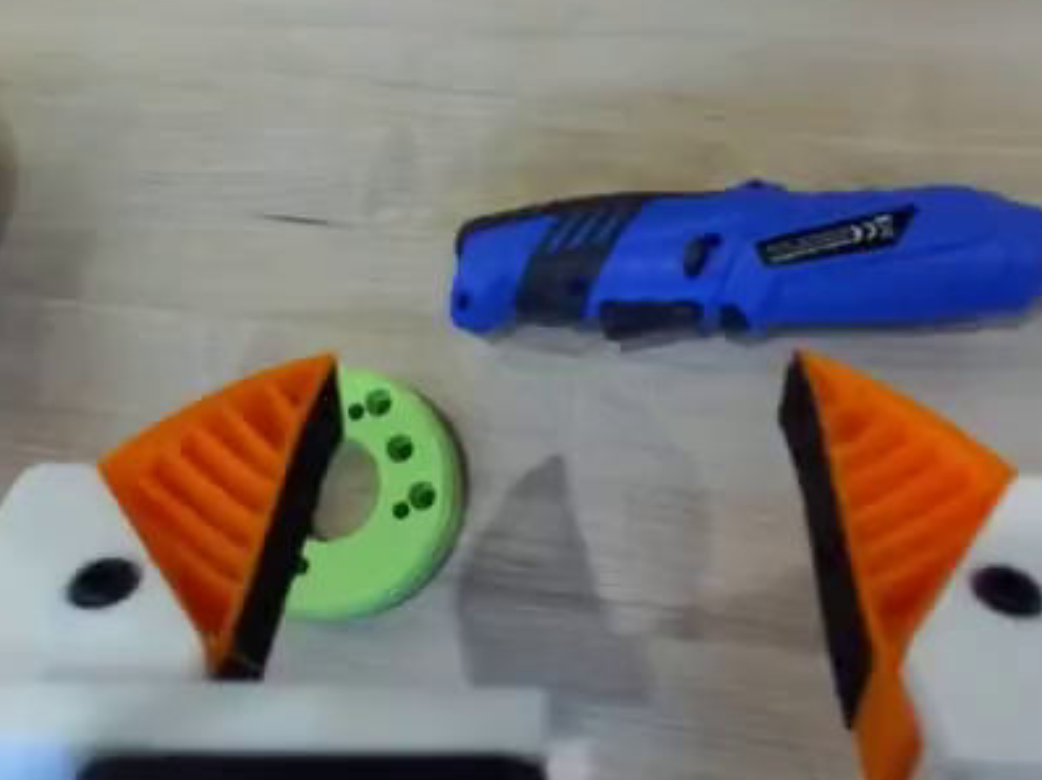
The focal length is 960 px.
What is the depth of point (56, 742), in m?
0.124
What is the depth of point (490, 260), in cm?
33.9
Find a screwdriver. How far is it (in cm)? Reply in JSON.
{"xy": [757, 257], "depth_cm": 31.5}
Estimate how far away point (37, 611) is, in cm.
15.1
